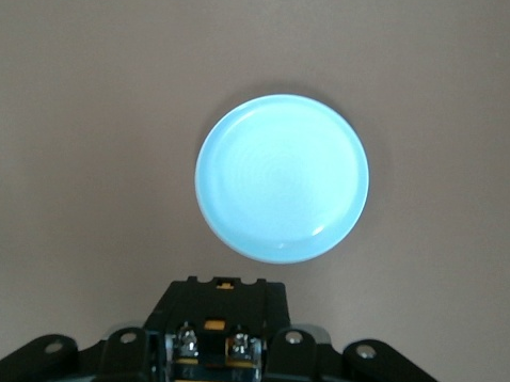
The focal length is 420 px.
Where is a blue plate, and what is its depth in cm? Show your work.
Pixel: (282, 177)
Endpoints: (211, 131), (353, 226)
Span in the image = sqrt((353 - 211)**2 + (226 - 131)**2) = 171 px
True span ~ 18.6 cm
Distance from the camera = focal length * true span / span in the image = 420 * 18.6 / 171 = 45.7 cm
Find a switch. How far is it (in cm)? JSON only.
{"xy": [214, 346], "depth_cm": 11.5}
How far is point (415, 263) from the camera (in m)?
0.476
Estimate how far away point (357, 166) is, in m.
0.445
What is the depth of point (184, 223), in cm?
48.6
